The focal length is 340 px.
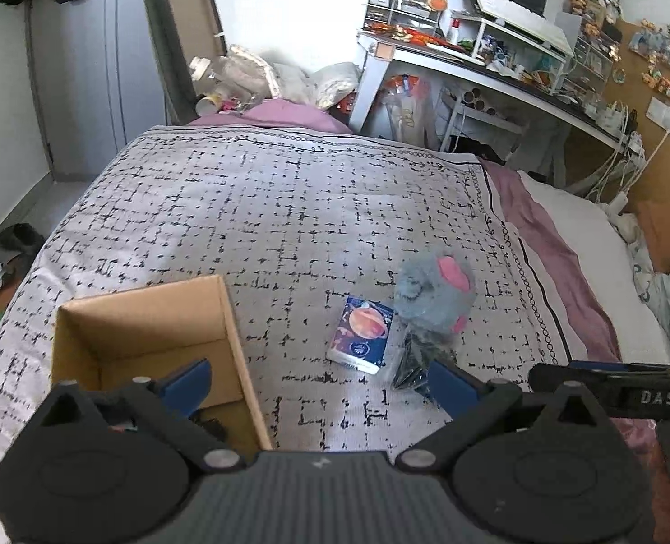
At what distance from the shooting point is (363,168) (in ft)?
1.944

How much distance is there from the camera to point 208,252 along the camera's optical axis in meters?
0.407

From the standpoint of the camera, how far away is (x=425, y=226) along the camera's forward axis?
0.496 meters

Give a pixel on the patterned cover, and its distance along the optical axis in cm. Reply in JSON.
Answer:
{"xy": [280, 205], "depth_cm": 49.6}

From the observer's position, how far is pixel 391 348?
34.1 centimetres

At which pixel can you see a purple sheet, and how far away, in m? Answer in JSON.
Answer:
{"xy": [551, 232], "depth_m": 0.537}

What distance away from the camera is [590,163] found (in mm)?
907

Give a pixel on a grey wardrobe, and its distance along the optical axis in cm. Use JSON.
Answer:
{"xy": [77, 69], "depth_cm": 86.4}

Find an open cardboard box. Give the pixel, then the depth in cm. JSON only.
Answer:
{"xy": [145, 335], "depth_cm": 26.7}

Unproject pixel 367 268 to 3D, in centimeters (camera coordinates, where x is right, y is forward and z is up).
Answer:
(4.0, 41.8, 0.4)

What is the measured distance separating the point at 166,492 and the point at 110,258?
1.381 ft

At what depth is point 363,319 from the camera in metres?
0.332

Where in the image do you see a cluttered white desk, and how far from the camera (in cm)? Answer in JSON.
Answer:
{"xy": [483, 65], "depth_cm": 73.4}

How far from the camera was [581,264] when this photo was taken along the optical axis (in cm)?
53.3

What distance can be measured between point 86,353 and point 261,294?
7.85 inches

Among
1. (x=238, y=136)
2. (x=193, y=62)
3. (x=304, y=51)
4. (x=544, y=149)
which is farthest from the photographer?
(x=544, y=149)

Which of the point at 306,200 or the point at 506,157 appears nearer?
the point at 306,200

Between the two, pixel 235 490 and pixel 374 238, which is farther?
pixel 374 238

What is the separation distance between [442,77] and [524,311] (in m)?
0.948

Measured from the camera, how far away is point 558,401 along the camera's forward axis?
0.070m

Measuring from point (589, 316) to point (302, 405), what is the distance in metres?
0.439

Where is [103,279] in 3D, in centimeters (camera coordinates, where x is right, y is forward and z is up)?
(-28.8, 34.7, -0.7)
